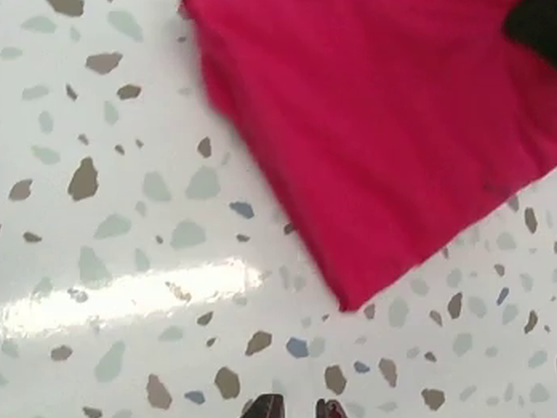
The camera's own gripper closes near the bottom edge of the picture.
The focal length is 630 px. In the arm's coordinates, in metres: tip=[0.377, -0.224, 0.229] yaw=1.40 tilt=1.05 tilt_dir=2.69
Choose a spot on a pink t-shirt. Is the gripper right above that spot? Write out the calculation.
Pink t-shirt: at (375, 87)
Going straight down, the gripper lands at: (139, 400)
Offset right in the picture ≈ 0.119 m
Offset up in the picture ≈ 0.187 m
Picture right, in the arm's axes = (cos(yaw), sin(yaw)) = (cos(1.40), sin(1.40)) = (0.170, 0.985)
Picture up, in the arm's axes = (-sin(yaw), cos(yaw)) = (-0.985, 0.170)
Move = offset right * picture right + offset up * picture up = 0.119 * (0.170, 0.985) + 0.187 * (-0.985, 0.170) = (-0.164, 0.149) m
New position = tip + move = (0.377, -0.224) + (-0.164, 0.149) = (0.213, -0.075) m
Length of the move = sqrt((-0.164)^2 + 0.149^2) = 0.222 m
Lined up (within 0.02 m)? 0.222 >= 0.02, so no
